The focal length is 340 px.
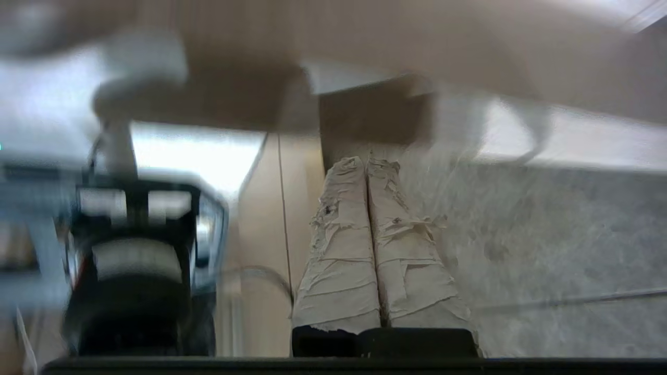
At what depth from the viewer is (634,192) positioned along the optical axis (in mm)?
280

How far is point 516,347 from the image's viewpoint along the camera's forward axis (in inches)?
15.18
